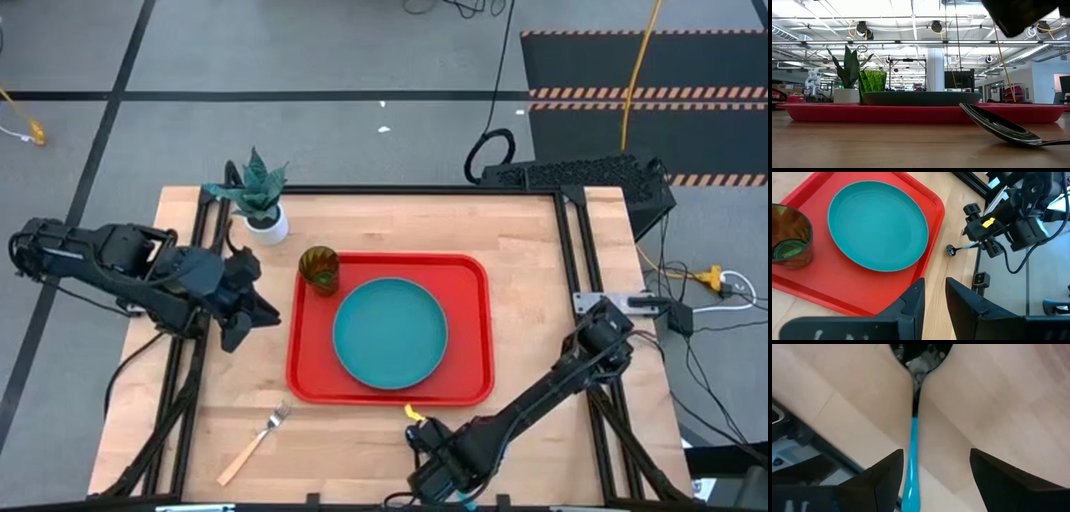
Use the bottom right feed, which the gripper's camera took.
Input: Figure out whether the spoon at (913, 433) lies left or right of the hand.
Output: left
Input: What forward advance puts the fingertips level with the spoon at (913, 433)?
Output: 9 millimeters
